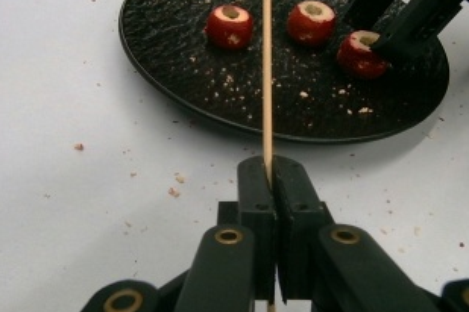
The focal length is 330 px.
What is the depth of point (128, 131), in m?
0.174
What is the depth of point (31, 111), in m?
0.175
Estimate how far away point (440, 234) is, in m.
0.156
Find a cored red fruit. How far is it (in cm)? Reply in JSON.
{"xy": [229, 26], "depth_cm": 19.9}
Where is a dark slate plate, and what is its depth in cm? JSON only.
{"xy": [333, 108], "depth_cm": 18.1}
